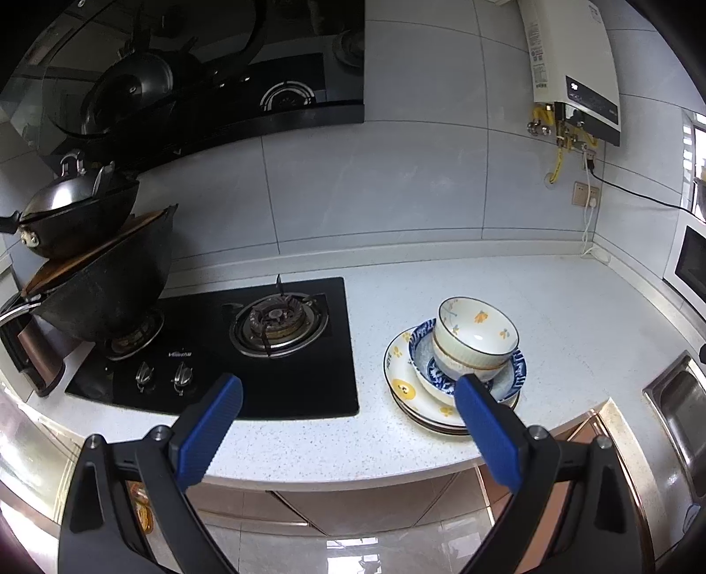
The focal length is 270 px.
The real-world distance between pixel (327, 155) and pixel (507, 236) is approximately 59.9 cm.
The real-world distance between pixel (487, 157) and pixel (181, 231) is approximately 90.4 cm.
The real-world distance between pixel (307, 383) and pixel (341, 423) is approximately 9.2 cm.
Of pixel (507, 236) and pixel (552, 423), the camera is farther from pixel (507, 236).
Along the camera's viewing axis, pixel (327, 155) is 60.3 cm out.
The front-to-back separation from pixel (341, 423) back to pixel (487, 157) is 26.5 cm.
